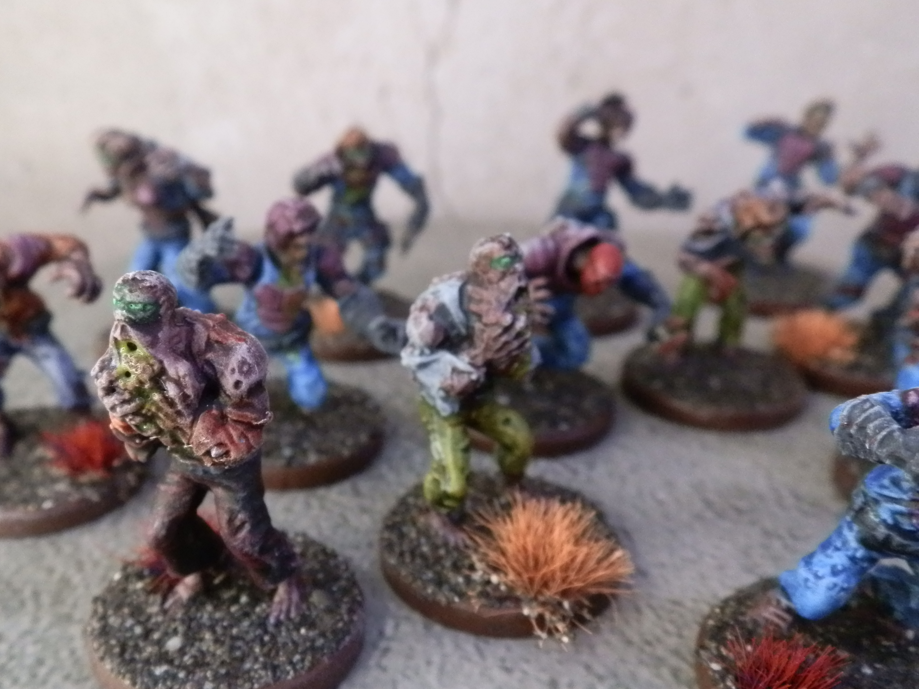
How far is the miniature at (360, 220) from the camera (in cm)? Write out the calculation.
Edges: (322, 155), (405, 252)
Real size ≈ 2.0 cm
Apparent size = √((405 − 322)² + (252 − 155)²) = 128 px
Focal length ≈ 880 px
Depth = focal length × real size / apparent size = 880 × 2.0 / 128 = 13.8 cm
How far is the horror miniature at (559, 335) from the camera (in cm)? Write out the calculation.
Edges: (568, 218), (550, 455)
Real size ≈ 3.1 cm
Apparent size = √((568 − 550)² + (455 − 218)²) = 238 px
Depth = focal length × real size / apparent size = 880 × 3.1 / 238 = 11.5 cm
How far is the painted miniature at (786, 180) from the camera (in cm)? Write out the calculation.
Edges: (814, 101), (818, 302)
Real size ≈ 3.6 cm
Apparent size = √((818 − 814)² + (302 − 101)²) = 201 px
Depth = focal length × real size / apparent size = 880 × 3.6 / 201 = 15.8 cm
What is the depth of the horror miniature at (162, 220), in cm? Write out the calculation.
Edges: (102, 131), (214, 311)
Real size ≈ 3.3 cm
Apparent size = √((214 − 102)² + (311 − 131)²) = 212 px
Depth = focal length × real size / apparent size = 880 × 3.3 / 212 = 13.7 cm
